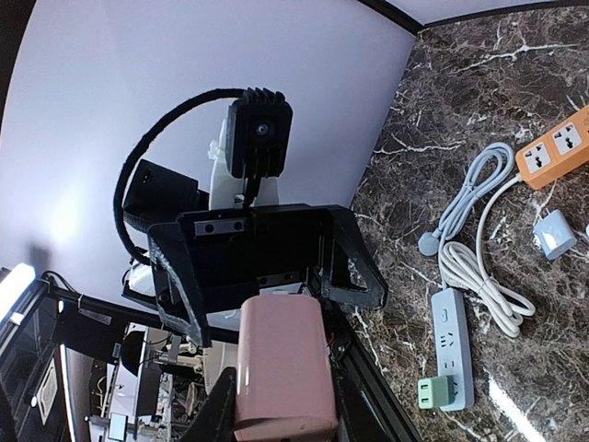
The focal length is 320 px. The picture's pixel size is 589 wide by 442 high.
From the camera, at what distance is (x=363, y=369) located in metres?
0.552

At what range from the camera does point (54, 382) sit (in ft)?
11.922

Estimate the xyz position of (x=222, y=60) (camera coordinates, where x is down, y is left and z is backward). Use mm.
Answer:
(-365, 144, -642)

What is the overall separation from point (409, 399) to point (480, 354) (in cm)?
15.0

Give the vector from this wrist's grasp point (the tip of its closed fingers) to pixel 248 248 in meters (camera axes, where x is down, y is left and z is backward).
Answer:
(-0.033, 0.027, -0.132)

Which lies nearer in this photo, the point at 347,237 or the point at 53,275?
the point at 347,237

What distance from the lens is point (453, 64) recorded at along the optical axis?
523 mm

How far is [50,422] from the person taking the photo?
334.3cm

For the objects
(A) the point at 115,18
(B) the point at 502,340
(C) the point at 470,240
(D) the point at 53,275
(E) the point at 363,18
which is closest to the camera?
(B) the point at 502,340

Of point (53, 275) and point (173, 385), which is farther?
point (173, 385)

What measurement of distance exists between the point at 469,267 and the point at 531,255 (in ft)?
0.292

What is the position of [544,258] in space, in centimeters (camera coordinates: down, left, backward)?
(4.5, -31.8, -29.7)

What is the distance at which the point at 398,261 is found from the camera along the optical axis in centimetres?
56.1

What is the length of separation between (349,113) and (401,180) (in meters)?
0.240

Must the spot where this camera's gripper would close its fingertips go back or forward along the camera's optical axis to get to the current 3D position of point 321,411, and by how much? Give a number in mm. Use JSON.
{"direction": "back", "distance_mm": 26}

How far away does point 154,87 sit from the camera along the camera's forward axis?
0.626 meters

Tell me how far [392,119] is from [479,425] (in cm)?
64.9

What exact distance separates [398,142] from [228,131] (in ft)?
1.849

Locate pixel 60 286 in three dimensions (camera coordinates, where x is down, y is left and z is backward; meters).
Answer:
(0.185, 0.643, -0.729)

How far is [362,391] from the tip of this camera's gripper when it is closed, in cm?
53.4

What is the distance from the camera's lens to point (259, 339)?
0.277 ft

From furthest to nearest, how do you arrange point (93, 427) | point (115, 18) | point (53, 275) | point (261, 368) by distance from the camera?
point (93, 427) > point (53, 275) > point (115, 18) > point (261, 368)

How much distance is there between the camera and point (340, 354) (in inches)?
24.41

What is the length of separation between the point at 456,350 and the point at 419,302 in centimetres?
13.2

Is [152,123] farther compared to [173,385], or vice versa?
[173,385]

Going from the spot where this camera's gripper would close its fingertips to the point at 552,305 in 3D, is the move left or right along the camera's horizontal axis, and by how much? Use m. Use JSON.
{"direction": "right", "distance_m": 0.312}

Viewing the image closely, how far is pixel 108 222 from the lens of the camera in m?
0.707
